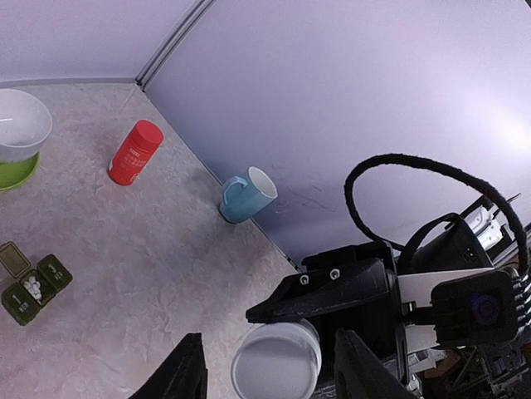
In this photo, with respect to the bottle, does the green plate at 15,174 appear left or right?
left
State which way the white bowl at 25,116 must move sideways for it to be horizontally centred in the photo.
right
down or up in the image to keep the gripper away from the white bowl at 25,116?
down
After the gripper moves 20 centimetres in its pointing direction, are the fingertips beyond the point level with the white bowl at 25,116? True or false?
false
